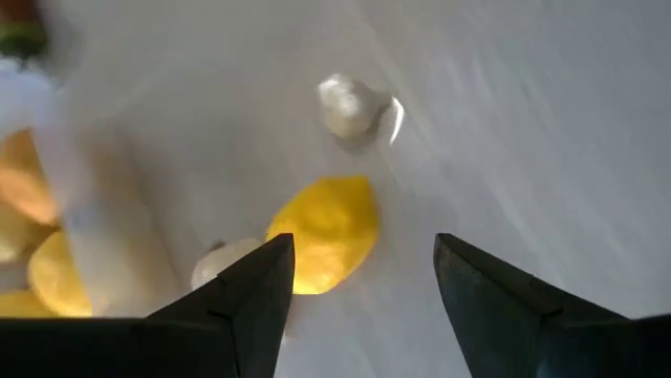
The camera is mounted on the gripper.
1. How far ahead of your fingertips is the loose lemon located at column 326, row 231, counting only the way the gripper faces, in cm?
4.6 cm.
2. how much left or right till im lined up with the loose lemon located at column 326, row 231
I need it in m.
0.016 m left.
